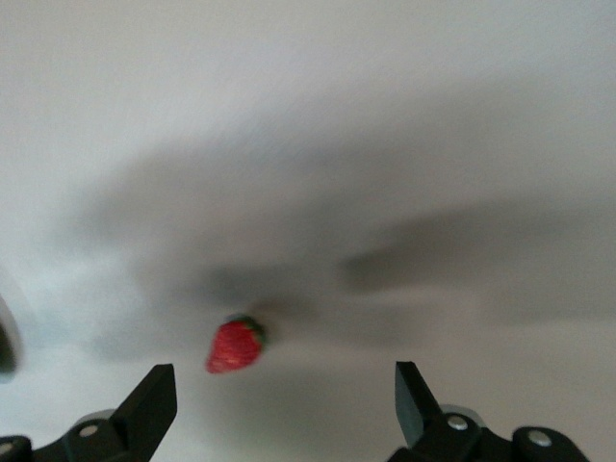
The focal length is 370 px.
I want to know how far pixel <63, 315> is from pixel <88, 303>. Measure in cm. approximately 4.6 centimeters
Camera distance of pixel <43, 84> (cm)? approximately 22.6 centimeters
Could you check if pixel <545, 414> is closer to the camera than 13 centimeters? no
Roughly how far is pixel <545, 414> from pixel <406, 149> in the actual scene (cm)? approximately 15.0 centimeters
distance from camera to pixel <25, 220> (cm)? approximately 29.3 centimeters
